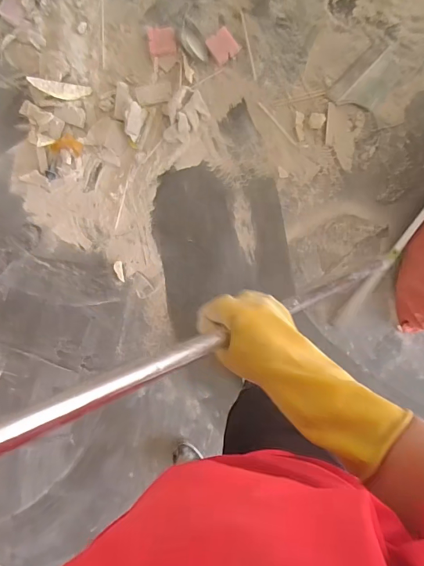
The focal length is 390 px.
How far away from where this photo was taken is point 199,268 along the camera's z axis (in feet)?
3.761

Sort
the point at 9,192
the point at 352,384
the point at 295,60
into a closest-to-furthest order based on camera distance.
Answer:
the point at 352,384 → the point at 295,60 → the point at 9,192

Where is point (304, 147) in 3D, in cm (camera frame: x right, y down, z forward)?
(25.0, -36.9, 107.0)

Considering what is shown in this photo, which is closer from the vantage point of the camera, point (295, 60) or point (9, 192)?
point (295, 60)

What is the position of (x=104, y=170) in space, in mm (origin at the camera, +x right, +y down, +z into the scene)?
(-308, -322, 1126)

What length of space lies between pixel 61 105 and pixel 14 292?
56.5 centimetres

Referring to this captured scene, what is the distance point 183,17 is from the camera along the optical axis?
1.065m

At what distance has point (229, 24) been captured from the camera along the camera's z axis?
106.2cm

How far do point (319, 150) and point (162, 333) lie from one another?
67.9 centimetres

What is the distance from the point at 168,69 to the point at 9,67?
44.8 centimetres

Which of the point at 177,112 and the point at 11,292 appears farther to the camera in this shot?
the point at 11,292

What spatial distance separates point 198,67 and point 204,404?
965mm

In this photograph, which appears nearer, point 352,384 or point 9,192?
point 352,384

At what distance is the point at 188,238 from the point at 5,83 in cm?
67.0

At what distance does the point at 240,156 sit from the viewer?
110.4 cm

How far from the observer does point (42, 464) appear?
1208mm

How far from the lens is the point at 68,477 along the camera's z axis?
122.6 cm

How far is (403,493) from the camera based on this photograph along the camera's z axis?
12.42 inches

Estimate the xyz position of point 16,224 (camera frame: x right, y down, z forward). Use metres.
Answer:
(-0.588, -0.176, 1.183)

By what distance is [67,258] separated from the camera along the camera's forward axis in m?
1.183

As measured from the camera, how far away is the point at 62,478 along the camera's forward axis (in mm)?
1230

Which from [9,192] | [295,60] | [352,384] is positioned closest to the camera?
[352,384]

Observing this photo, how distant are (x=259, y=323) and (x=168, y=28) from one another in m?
0.993
